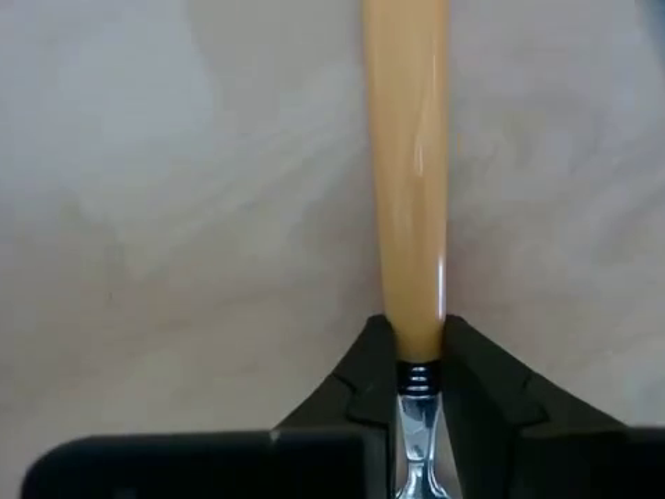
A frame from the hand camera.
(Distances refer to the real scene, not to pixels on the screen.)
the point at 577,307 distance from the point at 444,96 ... 6 cm
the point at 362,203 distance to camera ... 11 cm
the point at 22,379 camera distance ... 12 cm
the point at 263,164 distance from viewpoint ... 11 cm
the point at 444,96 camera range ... 9 cm
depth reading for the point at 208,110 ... 11 cm
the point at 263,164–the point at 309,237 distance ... 2 cm
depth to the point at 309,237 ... 11 cm
